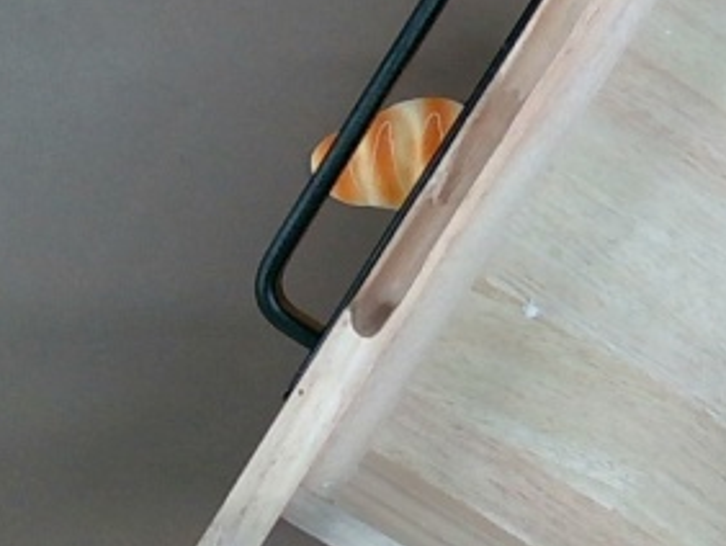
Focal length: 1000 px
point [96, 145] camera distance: 0.610 m.
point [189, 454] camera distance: 0.633 m.
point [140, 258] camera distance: 0.617 m.
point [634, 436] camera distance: 0.396 m.
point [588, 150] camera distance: 0.381 m.
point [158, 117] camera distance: 0.603 m.
